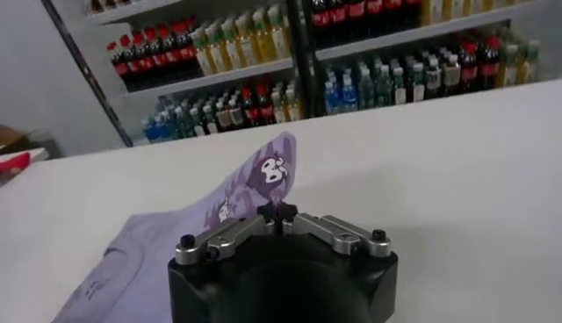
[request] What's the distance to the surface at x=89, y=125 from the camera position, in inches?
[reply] 92.8 inches
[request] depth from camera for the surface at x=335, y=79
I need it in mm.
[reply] 1366 millimetres
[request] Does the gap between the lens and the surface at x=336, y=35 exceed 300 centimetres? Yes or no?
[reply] no
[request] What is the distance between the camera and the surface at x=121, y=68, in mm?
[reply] 1388 millimetres
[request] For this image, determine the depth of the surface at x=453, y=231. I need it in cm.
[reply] 28.2 centimetres
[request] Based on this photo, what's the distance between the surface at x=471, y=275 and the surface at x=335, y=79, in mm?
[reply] 1230 millimetres
